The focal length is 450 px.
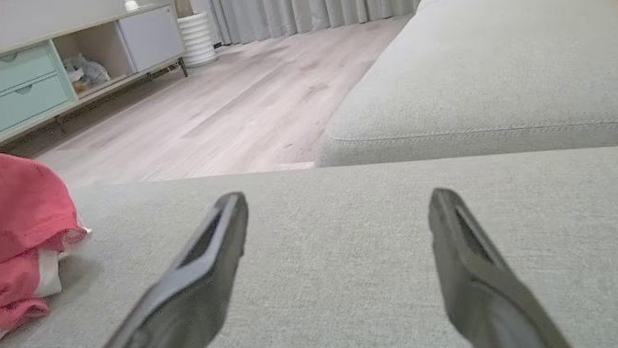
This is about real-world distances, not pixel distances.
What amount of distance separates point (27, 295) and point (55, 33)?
88.50 inches

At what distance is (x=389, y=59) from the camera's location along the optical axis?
87.5 cm

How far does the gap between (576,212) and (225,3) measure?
13.129 ft

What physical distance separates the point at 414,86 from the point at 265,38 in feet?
11.321

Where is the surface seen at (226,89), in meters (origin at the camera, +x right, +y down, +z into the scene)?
(-0.454, -0.470, 2.523)

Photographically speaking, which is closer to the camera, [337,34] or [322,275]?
[322,275]

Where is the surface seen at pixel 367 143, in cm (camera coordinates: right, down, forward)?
(8.0, -4.2, 60.7)

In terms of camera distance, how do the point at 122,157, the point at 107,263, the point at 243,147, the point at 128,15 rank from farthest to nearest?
the point at 128,15 > the point at 122,157 > the point at 243,147 > the point at 107,263

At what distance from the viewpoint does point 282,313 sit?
264mm

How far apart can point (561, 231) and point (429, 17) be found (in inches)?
39.91

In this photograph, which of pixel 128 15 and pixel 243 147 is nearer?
pixel 243 147

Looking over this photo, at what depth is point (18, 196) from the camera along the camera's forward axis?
1.092 ft

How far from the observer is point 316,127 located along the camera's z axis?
5.408 feet

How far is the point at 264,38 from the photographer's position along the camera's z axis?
391.9 cm

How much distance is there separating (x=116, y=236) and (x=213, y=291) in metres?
0.360

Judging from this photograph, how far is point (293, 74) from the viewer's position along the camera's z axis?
97.98 inches

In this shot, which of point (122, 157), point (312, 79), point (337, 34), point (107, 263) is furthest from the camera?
point (337, 34)

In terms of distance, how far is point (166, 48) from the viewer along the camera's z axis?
2.922 m

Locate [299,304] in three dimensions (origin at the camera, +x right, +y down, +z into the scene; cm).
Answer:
(-0.5, 7.7, 26.8)

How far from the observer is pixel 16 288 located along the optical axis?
31.9 cm

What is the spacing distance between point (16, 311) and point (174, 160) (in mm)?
1417

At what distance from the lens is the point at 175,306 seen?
7.8cm

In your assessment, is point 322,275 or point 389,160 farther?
point 389,160
